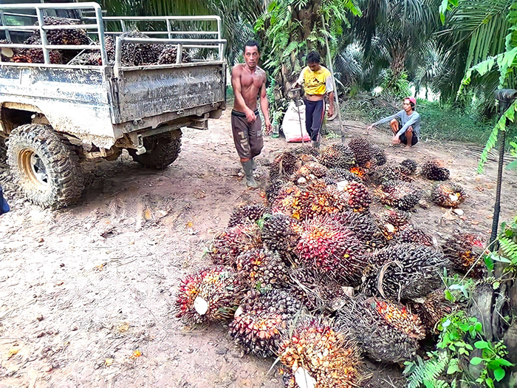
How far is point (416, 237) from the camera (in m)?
2.77
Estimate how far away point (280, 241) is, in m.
2.61
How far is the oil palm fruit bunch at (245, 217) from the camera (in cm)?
316.4
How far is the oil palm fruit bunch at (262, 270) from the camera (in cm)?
244.1
